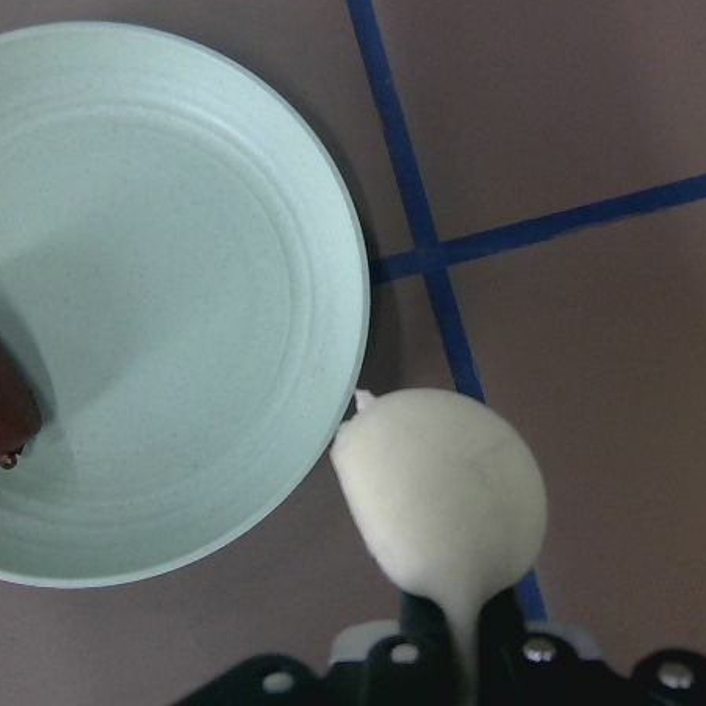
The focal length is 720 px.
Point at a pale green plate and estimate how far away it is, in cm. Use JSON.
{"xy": [110, 188], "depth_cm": 27.8}
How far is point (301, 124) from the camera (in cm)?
26.0
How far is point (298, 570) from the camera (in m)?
0.274
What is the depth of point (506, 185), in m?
0.291
